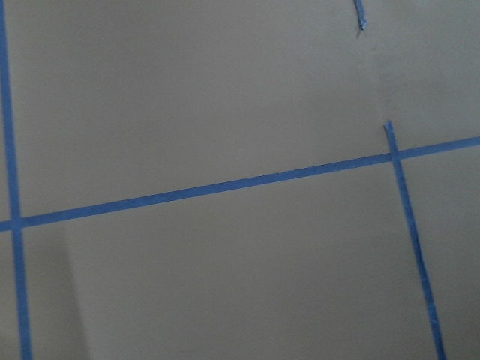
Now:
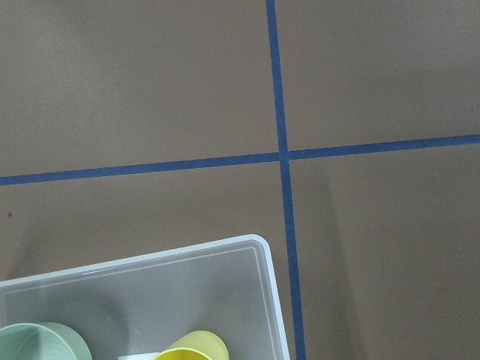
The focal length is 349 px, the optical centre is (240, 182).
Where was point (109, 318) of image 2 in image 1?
out of view
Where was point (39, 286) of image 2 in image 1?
out of view
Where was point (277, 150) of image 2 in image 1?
out of view
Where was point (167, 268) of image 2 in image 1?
out of view
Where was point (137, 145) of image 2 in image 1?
out of view
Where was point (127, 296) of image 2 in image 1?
out of view
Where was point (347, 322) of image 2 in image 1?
out of view
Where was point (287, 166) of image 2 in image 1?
out of view
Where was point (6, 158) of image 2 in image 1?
out of view
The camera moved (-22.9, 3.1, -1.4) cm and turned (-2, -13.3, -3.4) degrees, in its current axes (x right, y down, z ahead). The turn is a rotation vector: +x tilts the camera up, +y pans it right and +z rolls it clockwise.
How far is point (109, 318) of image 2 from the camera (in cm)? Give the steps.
Match in image 1: out of view, so can't triangulate
Depth by eye ≈ 37.5 cm
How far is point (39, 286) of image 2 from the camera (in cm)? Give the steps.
Match in image 1: out of view, so can't triangulate
Depth by eye ≈ 38.5 cm
